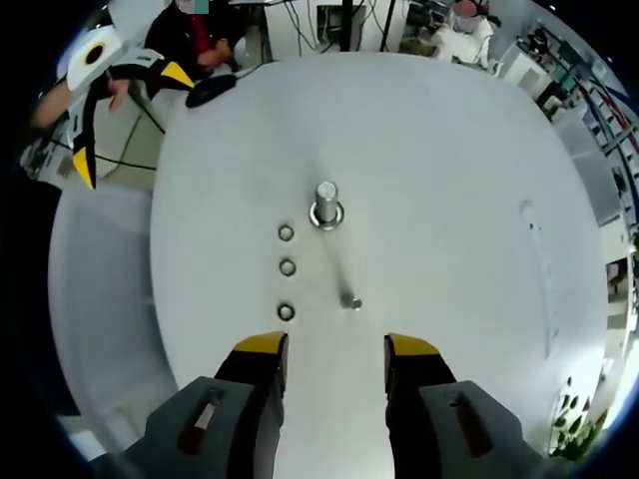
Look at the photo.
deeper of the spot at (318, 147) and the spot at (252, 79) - The spot at (252, 79).
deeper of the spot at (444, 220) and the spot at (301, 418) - The spot at (444, 220).
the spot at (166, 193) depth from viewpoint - 24 centimetres.
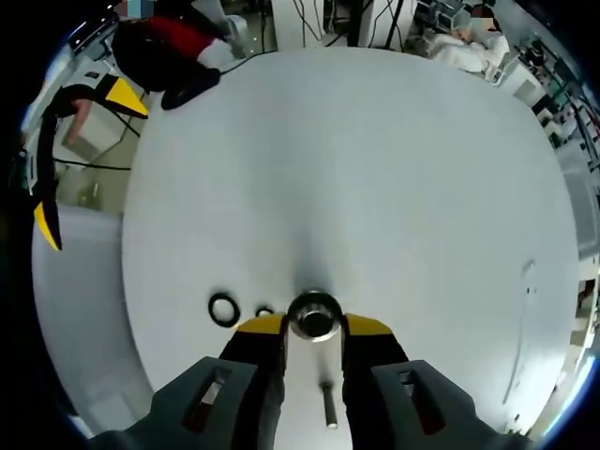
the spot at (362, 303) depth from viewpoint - 17 centimetres.
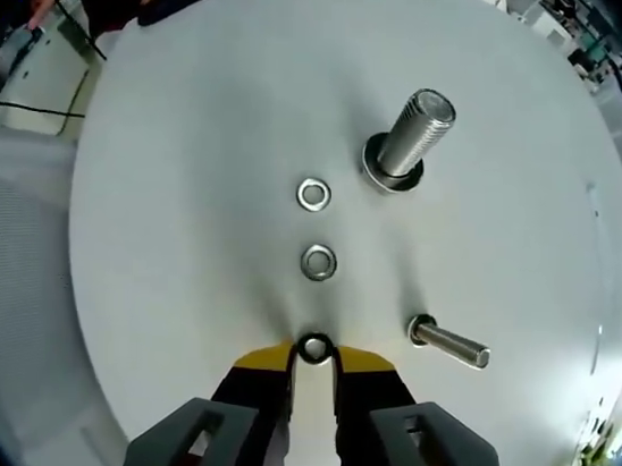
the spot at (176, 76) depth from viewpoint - 15 centimetres.
